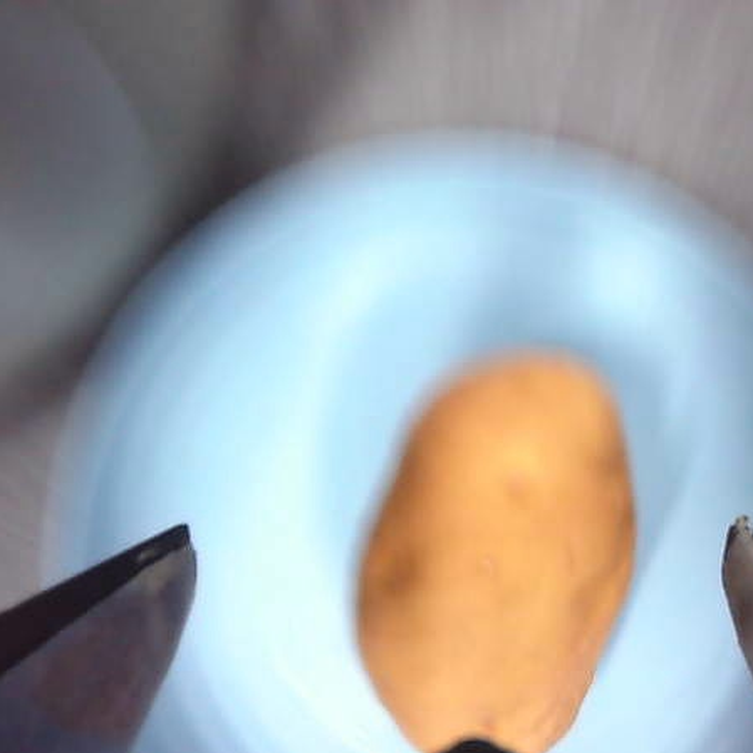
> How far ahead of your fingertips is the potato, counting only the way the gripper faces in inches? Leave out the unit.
0.8
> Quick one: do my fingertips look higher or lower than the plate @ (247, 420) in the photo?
lower
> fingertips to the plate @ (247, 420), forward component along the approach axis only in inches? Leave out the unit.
3.5
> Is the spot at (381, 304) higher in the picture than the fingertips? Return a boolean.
true
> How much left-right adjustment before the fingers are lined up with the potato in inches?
right: 0.3
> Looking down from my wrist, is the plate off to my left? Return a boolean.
true
